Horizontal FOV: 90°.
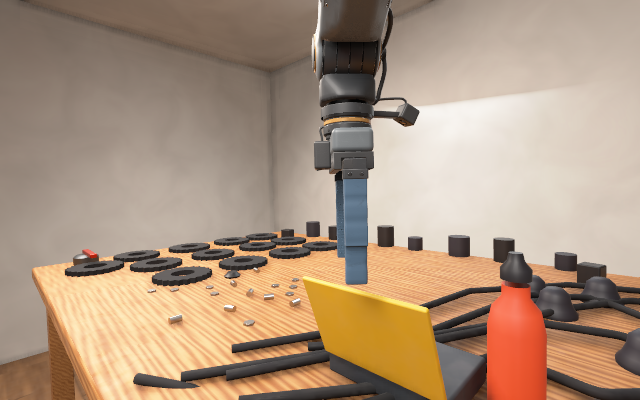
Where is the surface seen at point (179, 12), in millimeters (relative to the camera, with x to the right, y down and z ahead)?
(-957, -1277, 2187)

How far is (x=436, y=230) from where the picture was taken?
217.8 cm

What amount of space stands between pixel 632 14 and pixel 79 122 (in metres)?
3.21

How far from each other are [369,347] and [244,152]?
2927 millimetres

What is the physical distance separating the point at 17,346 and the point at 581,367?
9.319 feet

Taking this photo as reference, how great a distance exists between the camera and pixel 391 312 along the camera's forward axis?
381 millimetres

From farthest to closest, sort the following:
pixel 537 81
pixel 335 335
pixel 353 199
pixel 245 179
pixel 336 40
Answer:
pixel 245 179 > pixel 537 81 > pixel 335 335 > pixel 336 40 > pixel 353 199

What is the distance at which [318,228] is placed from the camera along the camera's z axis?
1.94 metres

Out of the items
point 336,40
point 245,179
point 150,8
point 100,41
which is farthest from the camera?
point 245,179

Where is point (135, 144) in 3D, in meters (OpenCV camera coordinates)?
(-1.424, -0.428, 2.479)

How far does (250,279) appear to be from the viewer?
106.9 centimetres

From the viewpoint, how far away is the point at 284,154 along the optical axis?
3267 mm

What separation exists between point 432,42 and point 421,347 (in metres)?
2.24

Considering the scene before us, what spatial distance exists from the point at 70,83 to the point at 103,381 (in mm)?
2413

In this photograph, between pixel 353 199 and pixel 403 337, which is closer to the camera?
pixel 353 199

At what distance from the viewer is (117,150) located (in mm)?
2393

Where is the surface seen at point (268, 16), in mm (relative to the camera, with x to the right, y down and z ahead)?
(-363, -1294, 2265)

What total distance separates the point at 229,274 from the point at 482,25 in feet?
6.56

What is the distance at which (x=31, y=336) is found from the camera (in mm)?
2064

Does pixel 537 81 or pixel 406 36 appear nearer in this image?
pixel 537 81

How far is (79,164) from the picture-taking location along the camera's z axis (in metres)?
2.23

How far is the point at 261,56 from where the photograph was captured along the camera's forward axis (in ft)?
9.68
